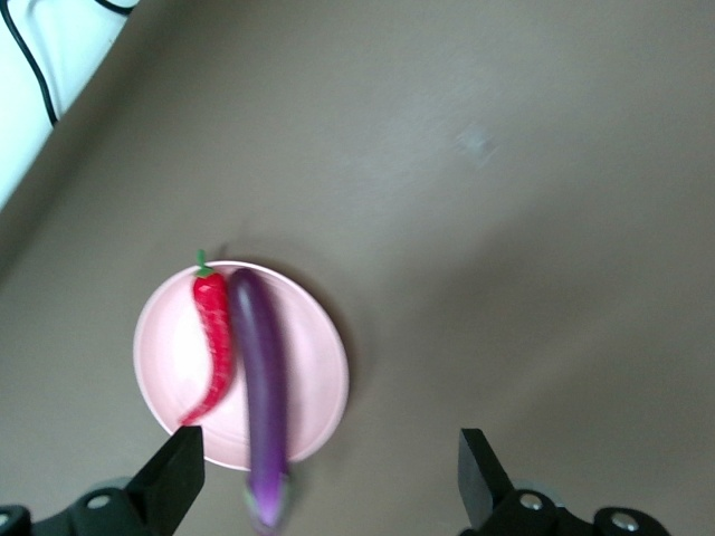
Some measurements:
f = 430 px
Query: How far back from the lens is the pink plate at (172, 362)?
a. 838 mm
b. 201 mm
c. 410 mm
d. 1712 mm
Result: c.
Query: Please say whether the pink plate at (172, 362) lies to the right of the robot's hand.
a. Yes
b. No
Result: b.
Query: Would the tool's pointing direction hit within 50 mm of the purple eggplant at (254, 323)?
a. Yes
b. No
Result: b.
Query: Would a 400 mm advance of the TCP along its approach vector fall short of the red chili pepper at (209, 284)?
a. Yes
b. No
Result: b.
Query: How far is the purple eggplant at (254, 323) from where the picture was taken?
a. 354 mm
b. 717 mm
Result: a.
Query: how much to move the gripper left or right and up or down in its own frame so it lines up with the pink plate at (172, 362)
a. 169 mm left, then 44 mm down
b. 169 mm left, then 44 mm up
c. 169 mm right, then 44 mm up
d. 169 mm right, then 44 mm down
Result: a.
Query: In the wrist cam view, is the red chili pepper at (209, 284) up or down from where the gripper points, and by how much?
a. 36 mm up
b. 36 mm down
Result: a.
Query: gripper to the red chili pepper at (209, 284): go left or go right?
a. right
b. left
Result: b.
